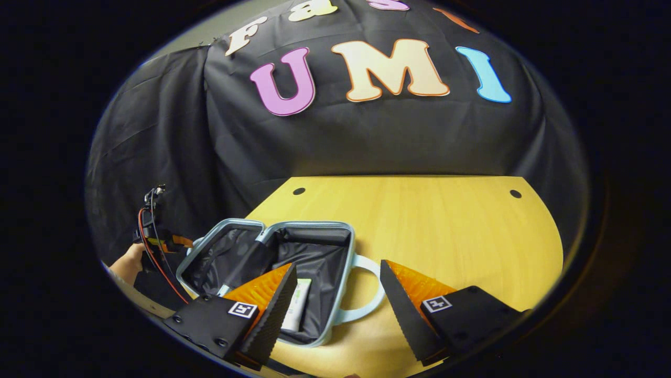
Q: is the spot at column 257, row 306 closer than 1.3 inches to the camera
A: no
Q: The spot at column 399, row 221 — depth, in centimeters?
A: It's about 43.3 centimeters away.
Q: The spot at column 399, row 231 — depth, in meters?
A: 0.399 meters, roughly.
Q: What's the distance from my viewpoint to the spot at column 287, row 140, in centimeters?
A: The spot at column 287, row 140 sits about 66.6 centimeters away.
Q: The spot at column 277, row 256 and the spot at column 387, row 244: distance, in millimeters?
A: roughly 273 millimeters
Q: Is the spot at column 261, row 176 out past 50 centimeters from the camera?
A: yes
